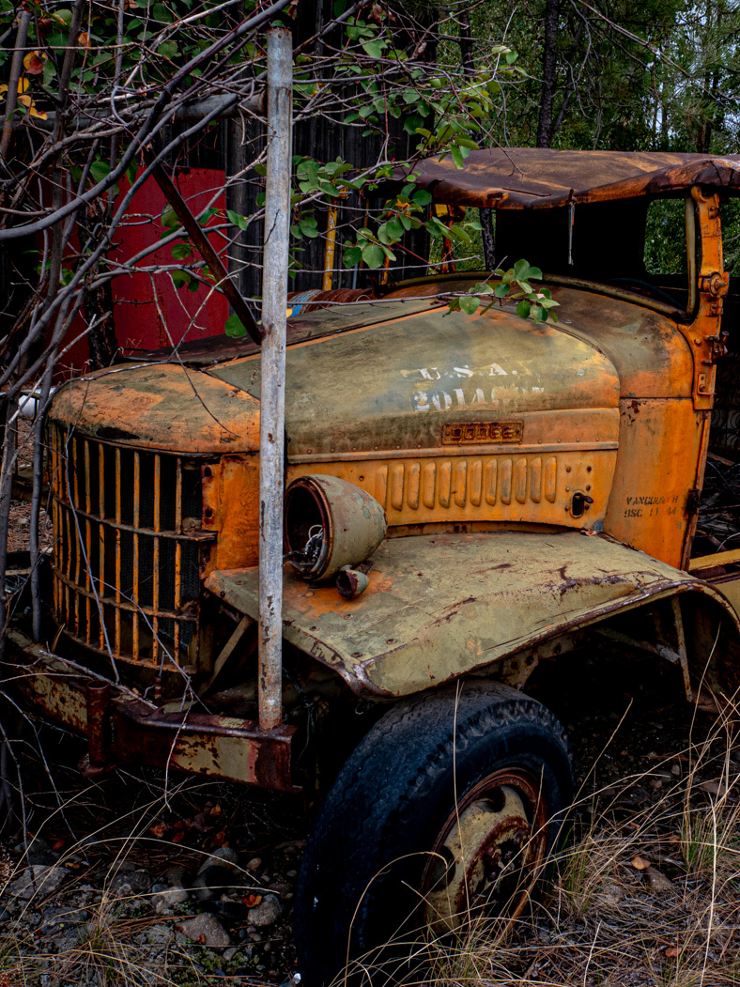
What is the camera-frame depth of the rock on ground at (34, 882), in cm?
276.0
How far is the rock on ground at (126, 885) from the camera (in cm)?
282.4
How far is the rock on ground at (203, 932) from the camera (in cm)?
265.4
